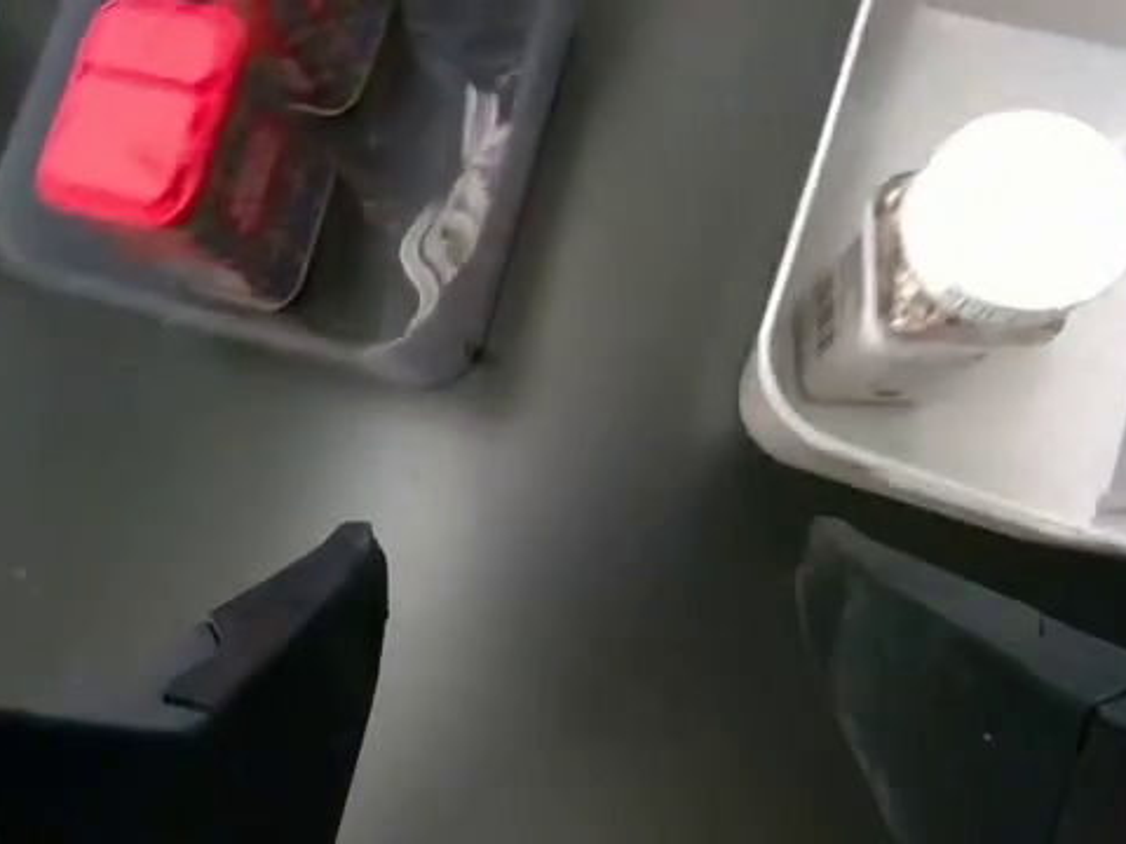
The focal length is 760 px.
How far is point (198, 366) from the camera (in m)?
0.28
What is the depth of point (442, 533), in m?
0.27
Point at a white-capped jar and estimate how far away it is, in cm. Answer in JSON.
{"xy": [1000, 235], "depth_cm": 16.0}
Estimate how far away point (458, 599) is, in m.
0.26
